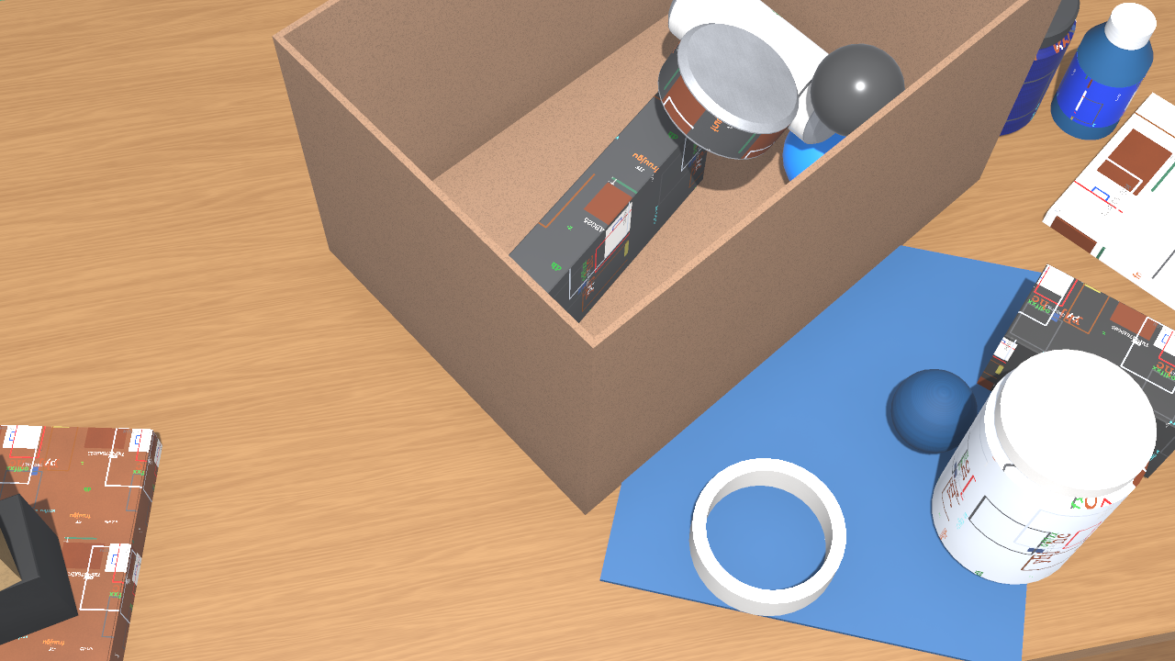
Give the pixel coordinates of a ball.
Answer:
(934, 410)

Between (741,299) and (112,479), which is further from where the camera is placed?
(112,479)

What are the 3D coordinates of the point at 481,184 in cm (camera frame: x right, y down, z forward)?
(-7.4, -10.2, 98.4)

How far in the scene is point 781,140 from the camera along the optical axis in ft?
3.305

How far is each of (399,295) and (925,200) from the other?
35.3cm

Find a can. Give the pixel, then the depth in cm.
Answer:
(728, 91), 84.2 cm

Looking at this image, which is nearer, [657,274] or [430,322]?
[430,322]

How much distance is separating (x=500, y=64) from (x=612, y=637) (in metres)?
0.385

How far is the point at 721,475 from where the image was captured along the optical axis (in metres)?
0.855

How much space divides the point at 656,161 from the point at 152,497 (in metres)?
0.379

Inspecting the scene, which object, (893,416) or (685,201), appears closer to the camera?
(893,416)

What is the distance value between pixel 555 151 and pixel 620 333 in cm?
33.8

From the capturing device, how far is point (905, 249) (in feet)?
3.166

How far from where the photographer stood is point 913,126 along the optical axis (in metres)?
0.799

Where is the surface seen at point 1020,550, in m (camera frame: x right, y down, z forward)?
(0.246, 0.125, 0.797)

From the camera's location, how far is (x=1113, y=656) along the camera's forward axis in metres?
1.789

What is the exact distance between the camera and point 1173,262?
951 mm

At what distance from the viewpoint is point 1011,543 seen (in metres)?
0.794

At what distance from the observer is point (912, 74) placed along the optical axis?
978 mm
